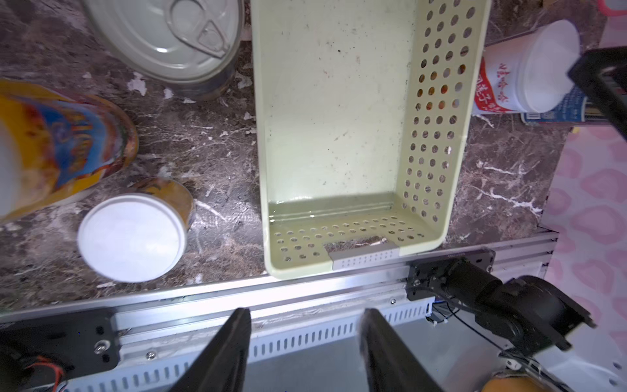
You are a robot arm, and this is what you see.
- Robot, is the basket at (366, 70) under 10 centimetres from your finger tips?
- No
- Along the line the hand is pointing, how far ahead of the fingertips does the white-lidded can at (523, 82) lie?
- 18.2 centimetres in the pointing direction.
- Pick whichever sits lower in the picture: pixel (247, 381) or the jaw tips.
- Pixel (247, 381) is lower in the picture.
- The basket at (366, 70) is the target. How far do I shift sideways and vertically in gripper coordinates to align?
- Aligning the claw with the basket at (366, 70) in the gripper's frame takes 6.9 centimetres to the right and 9.4 centimetres up.
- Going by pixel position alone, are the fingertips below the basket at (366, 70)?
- Yes.
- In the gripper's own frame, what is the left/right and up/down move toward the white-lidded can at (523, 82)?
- You'd move 21.7 centimetres to the right and 8.3 centimetres up.
